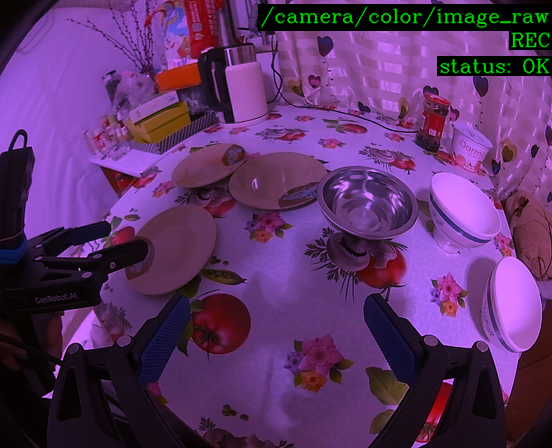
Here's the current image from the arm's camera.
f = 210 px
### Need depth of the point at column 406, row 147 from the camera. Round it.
38 cm

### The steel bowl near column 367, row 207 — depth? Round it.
27 cm

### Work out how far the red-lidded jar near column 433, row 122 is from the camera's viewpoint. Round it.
32 cm

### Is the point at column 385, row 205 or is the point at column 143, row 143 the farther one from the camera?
The point at column 143, row 143

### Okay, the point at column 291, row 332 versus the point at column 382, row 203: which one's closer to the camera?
The point at column 291, row 332

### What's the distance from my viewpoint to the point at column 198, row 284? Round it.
23 cm

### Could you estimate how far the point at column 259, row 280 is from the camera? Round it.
22 cm

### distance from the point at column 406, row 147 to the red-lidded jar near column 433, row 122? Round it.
9 cm

